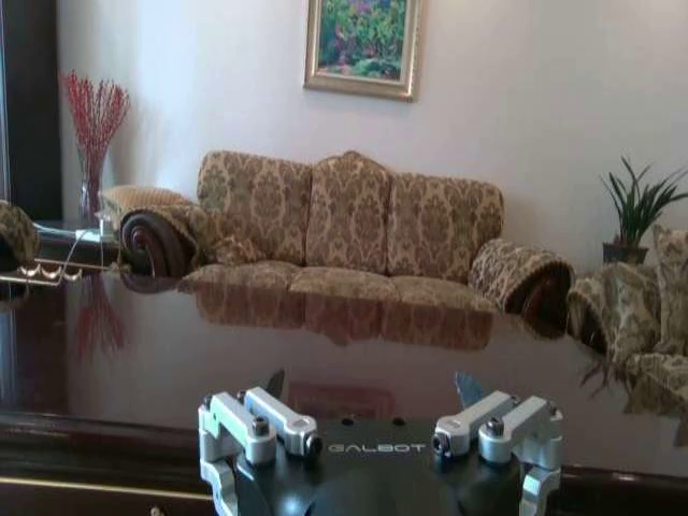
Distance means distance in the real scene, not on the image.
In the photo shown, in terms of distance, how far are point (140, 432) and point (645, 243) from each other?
10.540 ft

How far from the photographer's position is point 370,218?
233.3 cm

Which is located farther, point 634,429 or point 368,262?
point 368,262

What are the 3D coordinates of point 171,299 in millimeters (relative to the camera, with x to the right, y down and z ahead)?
(-570, 85, 1124)

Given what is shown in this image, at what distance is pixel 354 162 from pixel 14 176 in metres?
2.223

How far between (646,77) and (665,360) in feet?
6.748

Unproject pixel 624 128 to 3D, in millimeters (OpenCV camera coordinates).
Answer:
(2031, -749, 2563)

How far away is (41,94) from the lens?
2.427 metres

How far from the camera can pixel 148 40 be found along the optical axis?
2558mm

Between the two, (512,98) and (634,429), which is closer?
(634,429)

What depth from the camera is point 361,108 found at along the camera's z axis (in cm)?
258.4

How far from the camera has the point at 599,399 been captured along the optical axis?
79.8 cm

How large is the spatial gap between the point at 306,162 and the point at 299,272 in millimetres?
796

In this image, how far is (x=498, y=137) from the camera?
2584 millimetres

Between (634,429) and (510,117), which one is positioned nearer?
(634,429)

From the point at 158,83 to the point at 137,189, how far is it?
0.708m

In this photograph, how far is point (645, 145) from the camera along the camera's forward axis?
8.439 ft

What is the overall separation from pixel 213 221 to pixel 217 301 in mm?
907

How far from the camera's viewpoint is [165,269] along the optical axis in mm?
1740

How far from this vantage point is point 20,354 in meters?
0.703

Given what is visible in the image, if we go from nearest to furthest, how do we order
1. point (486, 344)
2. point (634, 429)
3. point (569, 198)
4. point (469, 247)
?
point (634, 429) → point (486, 344) → point (469, 247) → point (569, 198)

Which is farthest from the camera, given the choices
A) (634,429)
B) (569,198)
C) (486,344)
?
(569,198)

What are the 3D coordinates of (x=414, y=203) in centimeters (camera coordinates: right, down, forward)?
(43.8, -30.0, 231.5)
